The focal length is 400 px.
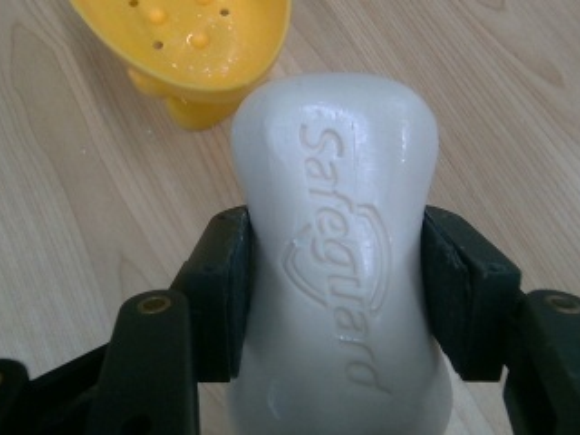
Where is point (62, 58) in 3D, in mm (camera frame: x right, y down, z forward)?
(-106, -74, 187)

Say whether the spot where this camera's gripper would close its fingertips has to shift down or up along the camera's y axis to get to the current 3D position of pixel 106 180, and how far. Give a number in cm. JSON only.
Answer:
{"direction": "up", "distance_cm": 2.3}

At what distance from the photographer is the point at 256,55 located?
0.14 metres

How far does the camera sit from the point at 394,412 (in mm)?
69

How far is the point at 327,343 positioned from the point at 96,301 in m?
0.13

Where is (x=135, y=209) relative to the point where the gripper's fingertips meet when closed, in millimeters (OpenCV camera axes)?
(-79, -10, 59)

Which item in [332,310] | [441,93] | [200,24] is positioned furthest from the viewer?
[441,93]

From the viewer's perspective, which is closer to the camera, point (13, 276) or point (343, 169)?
point (343, 169)

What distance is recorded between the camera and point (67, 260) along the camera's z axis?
0.17 m

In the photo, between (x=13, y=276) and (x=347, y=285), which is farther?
(x=13, y=276)

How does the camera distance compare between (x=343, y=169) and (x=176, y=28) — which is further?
(x=176, y=28)

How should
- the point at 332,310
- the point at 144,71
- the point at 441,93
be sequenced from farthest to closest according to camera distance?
the point at 441,93, the point at 144,71, the point at 332,310

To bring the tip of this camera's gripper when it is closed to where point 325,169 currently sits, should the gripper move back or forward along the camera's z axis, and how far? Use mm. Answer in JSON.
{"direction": "back", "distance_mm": 38}

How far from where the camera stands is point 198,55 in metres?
0.16

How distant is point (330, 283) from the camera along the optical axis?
71 millimetres

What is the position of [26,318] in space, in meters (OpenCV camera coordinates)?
(-0.105, 0.040, 0.160)

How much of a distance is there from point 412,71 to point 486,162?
0.06 m

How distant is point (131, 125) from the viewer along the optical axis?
0.590 ft

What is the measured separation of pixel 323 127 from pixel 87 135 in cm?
14.3

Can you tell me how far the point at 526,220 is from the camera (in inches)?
6.83

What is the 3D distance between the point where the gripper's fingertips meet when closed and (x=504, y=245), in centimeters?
10.1

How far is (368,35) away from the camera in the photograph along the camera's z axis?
0.19 metres

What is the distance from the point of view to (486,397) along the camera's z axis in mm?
156

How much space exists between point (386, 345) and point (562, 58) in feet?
0.66

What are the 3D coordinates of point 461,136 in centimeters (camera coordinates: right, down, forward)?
(8.1, -3.8, 18.3)

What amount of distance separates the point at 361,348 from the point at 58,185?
0.16 meters

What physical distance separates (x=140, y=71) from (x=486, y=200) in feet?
0.50
